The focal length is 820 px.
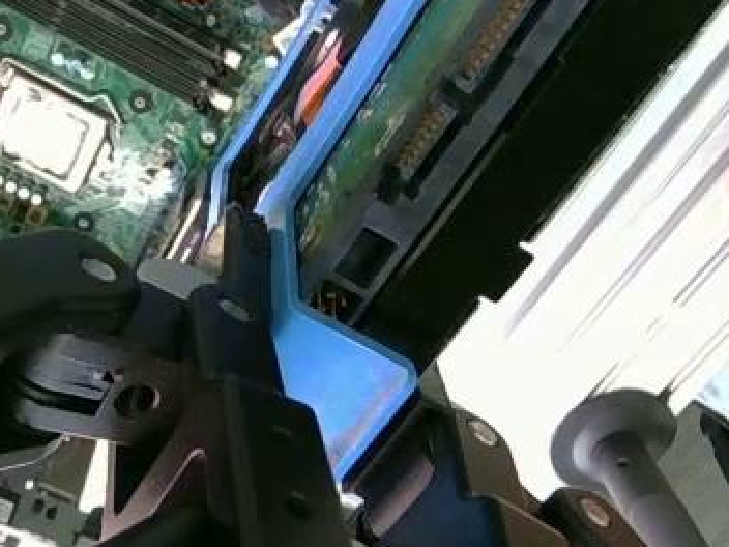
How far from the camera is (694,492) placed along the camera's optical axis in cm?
141.7

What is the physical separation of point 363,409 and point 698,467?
1396mm

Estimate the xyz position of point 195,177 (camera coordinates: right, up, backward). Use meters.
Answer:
(-0.086, 0.049, -0.416)

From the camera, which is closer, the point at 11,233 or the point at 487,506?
the point at 487,506

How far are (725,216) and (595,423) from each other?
148 millimetres

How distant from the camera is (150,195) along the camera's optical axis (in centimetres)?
43.7

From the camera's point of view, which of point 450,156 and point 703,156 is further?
point 703,156

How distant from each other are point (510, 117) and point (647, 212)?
15.62 inches

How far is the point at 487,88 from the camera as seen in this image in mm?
123

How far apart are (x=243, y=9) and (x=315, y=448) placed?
0.35m

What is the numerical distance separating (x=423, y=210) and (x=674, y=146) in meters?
0.39

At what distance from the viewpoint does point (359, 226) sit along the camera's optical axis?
13.2cm

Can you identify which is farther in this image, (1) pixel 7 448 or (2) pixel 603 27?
(2) pixel 603 27

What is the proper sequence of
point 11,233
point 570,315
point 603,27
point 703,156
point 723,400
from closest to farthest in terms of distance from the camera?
point 603,27, point 11,233, point 703,156, point 570,315, point 723,400

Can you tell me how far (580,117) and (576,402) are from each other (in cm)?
45.2

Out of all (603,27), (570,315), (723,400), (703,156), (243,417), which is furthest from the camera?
(723,400)

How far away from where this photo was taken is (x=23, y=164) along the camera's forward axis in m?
0.42

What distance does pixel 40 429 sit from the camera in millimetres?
98

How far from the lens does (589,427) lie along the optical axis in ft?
1.80

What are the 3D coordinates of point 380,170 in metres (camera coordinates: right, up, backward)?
(0.002, 0.016, -0.131)

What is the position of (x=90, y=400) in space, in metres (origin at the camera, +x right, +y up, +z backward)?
(-0.035, -0.016, -0.101)

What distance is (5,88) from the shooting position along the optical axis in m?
0.40

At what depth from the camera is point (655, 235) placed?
502 mm
